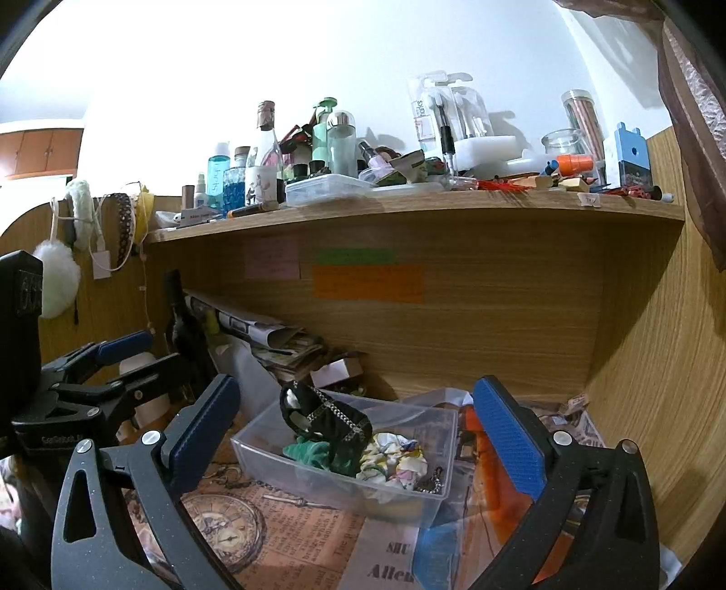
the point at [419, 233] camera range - 43.6cm.
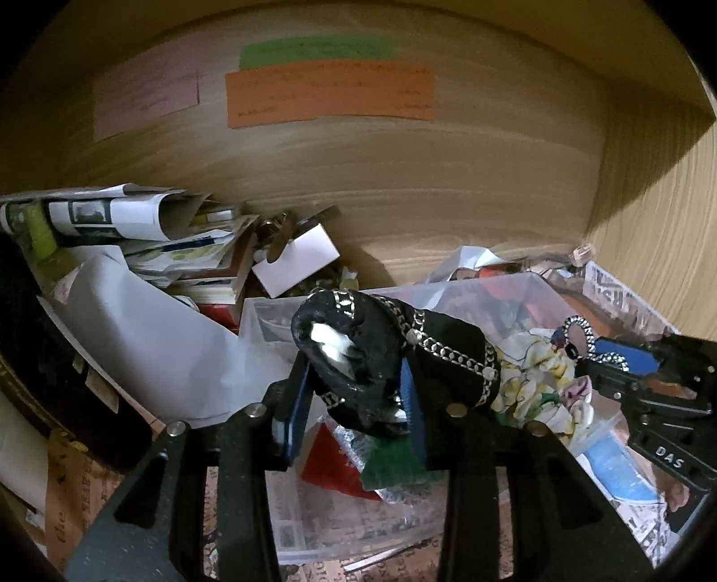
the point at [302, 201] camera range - 27.5cm.
